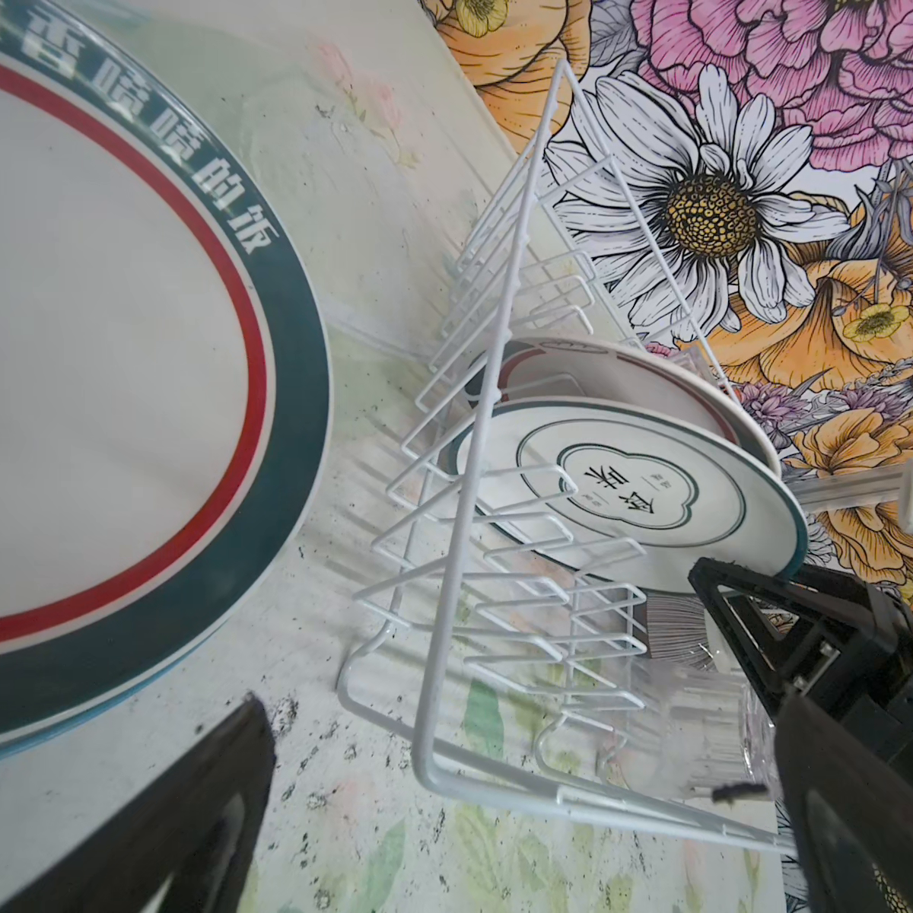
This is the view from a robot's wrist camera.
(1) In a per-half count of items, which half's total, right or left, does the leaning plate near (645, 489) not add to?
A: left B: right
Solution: A
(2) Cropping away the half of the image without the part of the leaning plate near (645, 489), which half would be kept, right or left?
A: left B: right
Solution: B
